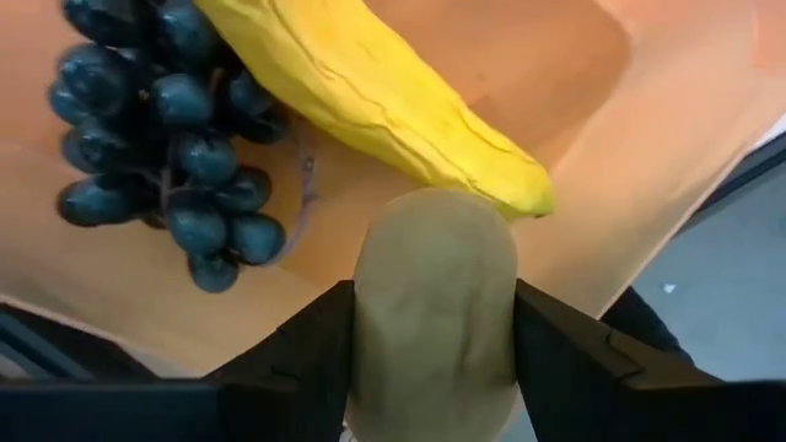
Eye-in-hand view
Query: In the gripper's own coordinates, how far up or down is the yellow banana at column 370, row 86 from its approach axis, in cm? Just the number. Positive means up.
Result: 5.4
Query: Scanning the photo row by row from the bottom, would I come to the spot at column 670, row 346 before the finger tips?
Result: Yes
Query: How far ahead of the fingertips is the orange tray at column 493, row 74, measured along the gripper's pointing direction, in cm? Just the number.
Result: 7.8
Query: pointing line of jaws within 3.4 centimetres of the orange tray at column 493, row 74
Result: No
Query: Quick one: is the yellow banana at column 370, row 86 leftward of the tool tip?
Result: Yes
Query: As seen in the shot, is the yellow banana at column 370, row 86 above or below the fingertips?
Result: Above
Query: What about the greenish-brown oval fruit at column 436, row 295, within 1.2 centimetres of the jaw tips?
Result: No
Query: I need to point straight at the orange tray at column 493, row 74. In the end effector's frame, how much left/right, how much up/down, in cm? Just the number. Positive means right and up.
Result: 2.9, 5.8
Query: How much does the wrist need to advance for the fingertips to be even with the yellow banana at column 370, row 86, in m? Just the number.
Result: 0.032
